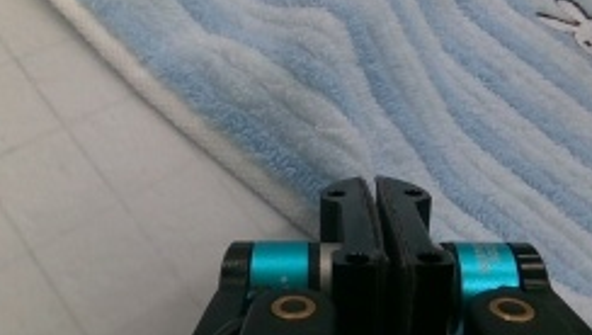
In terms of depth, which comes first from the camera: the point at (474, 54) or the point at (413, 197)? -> point at (413, 197)
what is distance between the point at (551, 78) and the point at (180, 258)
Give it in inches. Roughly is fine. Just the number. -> 5
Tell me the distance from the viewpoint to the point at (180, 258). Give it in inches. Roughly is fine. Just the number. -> 4
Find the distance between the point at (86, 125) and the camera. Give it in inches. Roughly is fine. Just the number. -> 5
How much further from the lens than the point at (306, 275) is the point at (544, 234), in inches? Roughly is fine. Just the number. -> 2
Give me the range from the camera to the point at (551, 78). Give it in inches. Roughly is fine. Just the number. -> 6
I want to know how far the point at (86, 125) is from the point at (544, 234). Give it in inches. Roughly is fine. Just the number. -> 4
